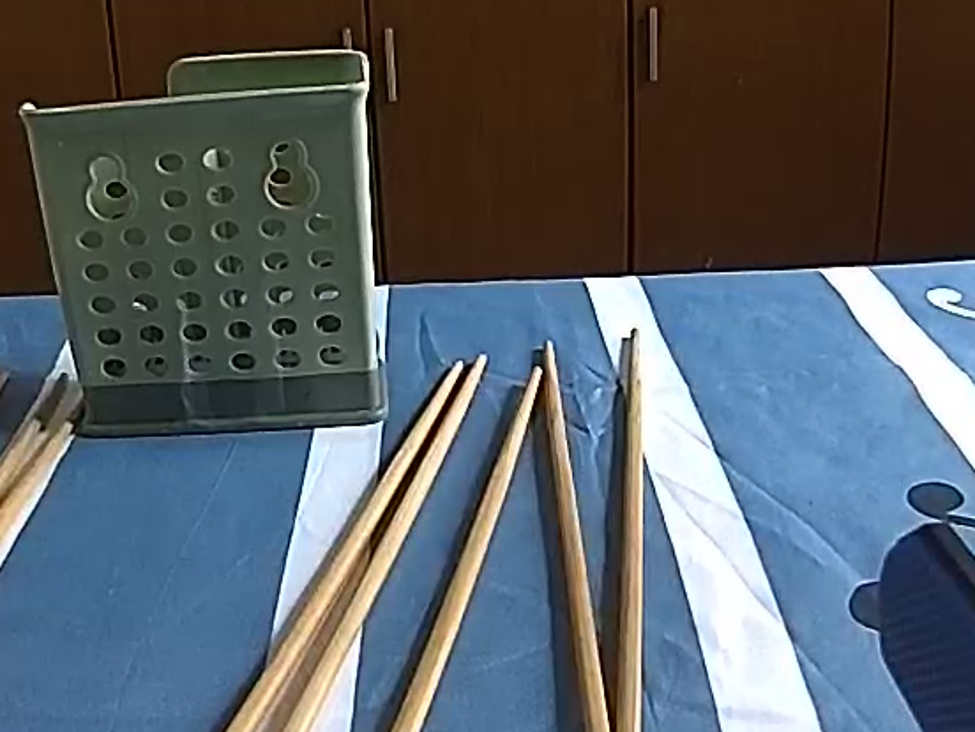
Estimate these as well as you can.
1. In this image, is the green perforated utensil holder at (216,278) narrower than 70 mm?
nope
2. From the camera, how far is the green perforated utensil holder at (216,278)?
Estimated at 0.428 m.
